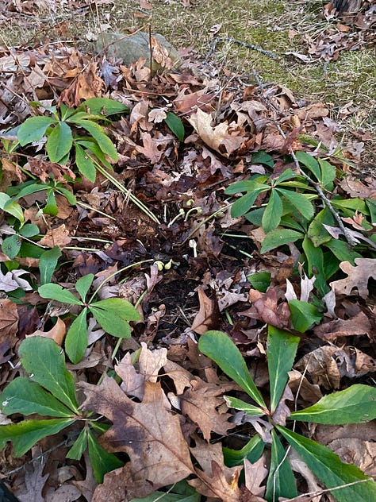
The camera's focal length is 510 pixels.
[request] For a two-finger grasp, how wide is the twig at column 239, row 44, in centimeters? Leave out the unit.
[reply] 1.6
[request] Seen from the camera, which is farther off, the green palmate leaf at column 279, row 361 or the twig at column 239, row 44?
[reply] twig
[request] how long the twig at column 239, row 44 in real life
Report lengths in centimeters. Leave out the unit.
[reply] 22.1
